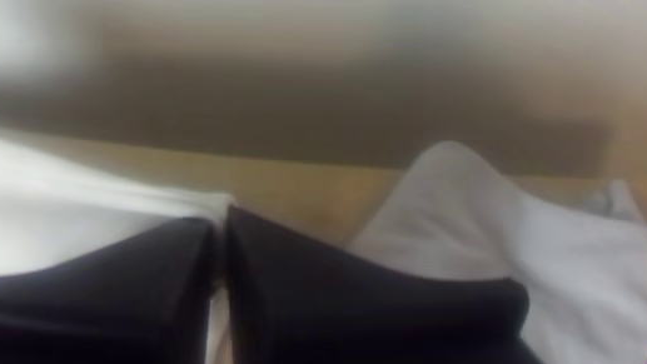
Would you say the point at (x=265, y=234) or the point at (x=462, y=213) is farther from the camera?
the point at (x=462, y=213)
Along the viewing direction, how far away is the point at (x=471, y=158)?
0.213 meters
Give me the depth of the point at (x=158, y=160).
0.270 meters
